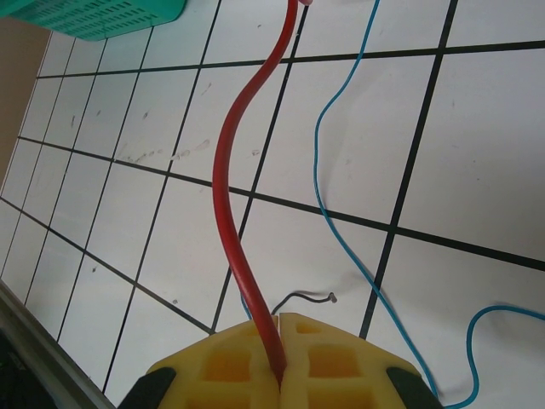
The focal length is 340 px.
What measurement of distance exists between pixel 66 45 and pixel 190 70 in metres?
0.315

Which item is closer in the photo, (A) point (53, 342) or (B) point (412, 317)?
(B) point (412, 317)

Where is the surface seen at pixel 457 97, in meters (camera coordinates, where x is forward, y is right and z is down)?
(0.171, 0.095, -0.057)

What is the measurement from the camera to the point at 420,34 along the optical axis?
0.619ft

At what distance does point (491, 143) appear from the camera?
15.9cm

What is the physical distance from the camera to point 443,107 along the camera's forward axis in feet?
0.571

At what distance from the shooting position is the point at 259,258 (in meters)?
0.223

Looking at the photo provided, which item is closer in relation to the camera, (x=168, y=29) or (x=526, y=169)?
(x=526, y=169)

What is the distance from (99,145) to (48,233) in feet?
0.438

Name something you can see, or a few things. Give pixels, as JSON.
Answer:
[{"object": "blue cable", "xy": [316, 170]}, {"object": "red cable", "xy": [224, 169]}]

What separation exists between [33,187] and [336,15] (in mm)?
454

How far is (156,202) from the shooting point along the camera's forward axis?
297 mm

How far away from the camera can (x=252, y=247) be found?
0.228 m

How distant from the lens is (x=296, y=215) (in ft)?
0.698

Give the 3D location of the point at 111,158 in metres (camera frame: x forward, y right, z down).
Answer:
(0.356, -0.171, -0.052)

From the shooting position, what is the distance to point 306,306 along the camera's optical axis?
0.646ft

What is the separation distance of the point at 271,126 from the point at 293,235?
8.1 cm

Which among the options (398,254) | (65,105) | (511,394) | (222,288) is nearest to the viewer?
(511,394)
